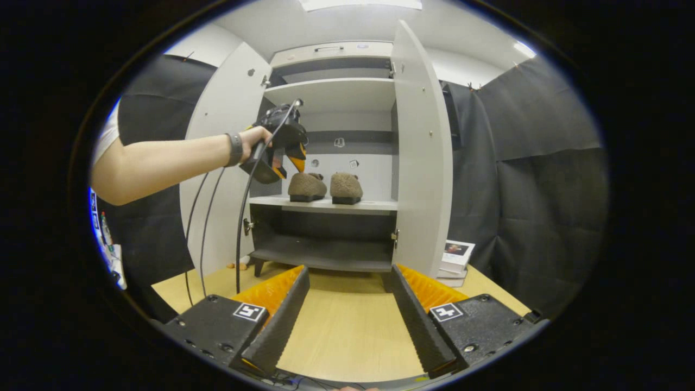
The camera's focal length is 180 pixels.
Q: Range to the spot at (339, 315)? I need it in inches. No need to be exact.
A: 14
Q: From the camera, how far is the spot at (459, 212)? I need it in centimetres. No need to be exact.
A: 96
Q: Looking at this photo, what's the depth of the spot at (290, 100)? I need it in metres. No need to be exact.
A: 0.55
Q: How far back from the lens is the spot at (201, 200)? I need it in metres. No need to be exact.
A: 0.30
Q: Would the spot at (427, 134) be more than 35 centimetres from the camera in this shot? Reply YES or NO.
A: NO
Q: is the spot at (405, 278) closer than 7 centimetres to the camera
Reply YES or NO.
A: NO
